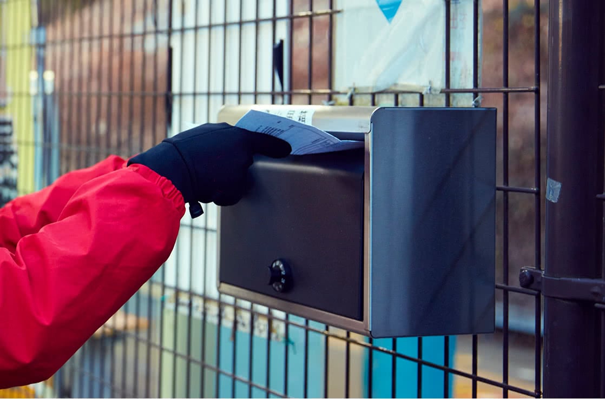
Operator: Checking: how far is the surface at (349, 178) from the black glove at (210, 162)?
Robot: About 0.16 meters.
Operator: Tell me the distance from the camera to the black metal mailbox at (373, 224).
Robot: Approximately 1.27 meters.
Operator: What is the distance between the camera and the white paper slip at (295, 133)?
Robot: About 1.29 meters from the camera.
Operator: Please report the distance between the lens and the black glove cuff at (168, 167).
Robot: Depth: 1.28 meters.
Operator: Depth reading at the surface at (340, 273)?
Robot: It's about 1.31 meters away.
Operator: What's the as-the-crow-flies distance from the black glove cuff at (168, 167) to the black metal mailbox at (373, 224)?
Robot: I'd say 0.23 meters.
